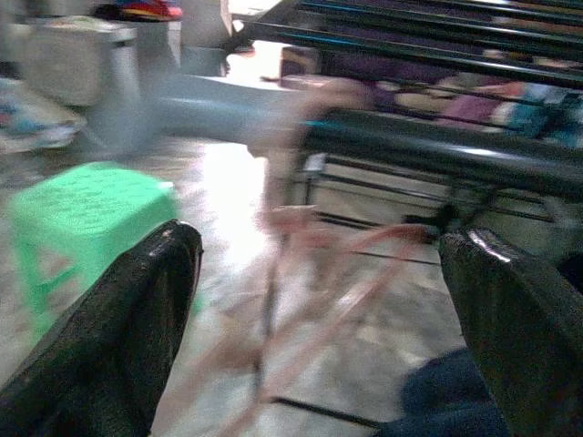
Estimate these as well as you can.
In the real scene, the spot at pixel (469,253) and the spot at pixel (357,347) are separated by 994 mm, point to point.
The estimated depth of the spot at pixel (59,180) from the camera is 835 mm.
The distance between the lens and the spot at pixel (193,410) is 845 mm.
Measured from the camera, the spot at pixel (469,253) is 87 mm away.
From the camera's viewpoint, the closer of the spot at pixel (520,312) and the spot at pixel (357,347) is the spot at pixel (520,312).
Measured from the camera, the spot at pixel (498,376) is 77 mm away.
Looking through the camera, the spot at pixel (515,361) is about 72 mm away.
